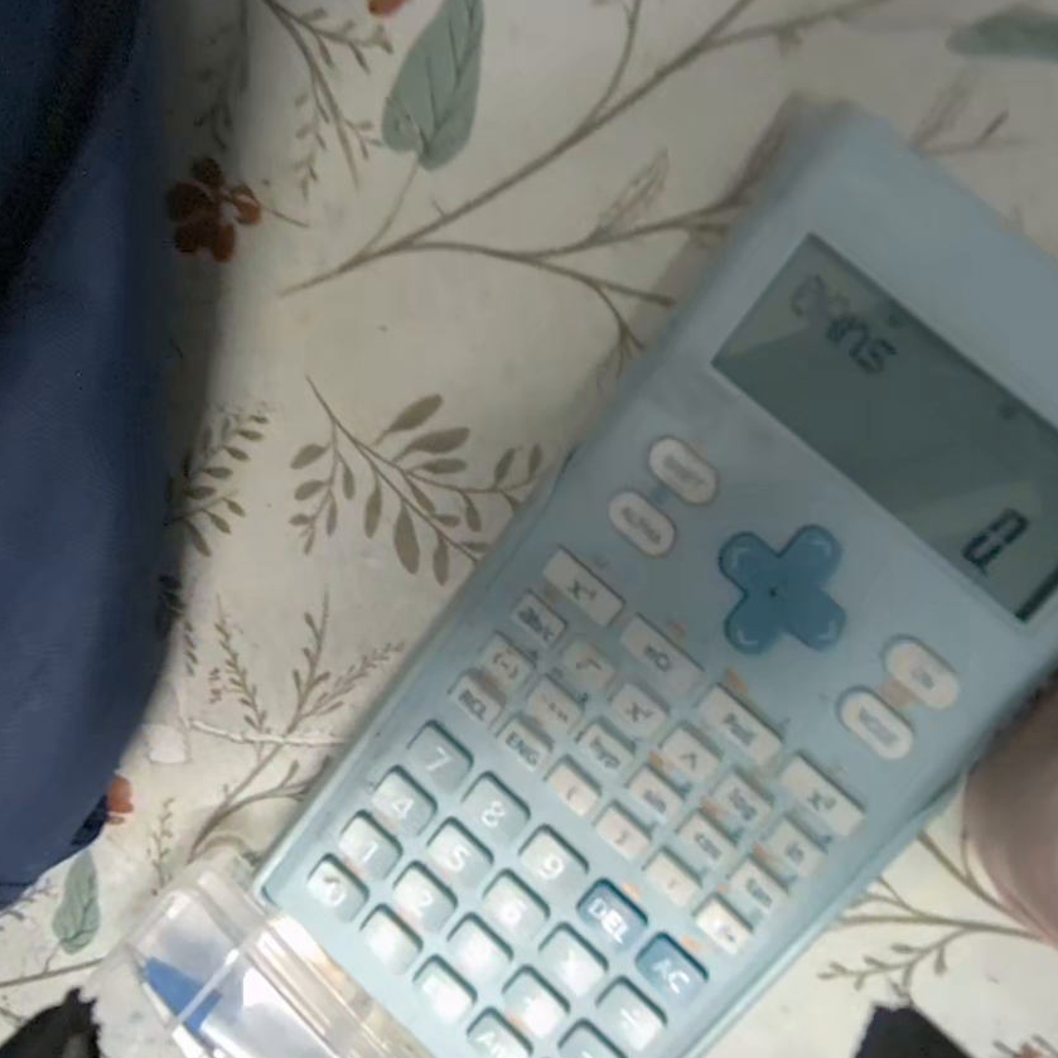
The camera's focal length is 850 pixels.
Question: Which side of the image, right or left, is nearer to the light-blue calculator?
Answer: right

Question: To remove the light-blue calculator from the shot by discarding one half, left or right, which half goes?
Answer: right

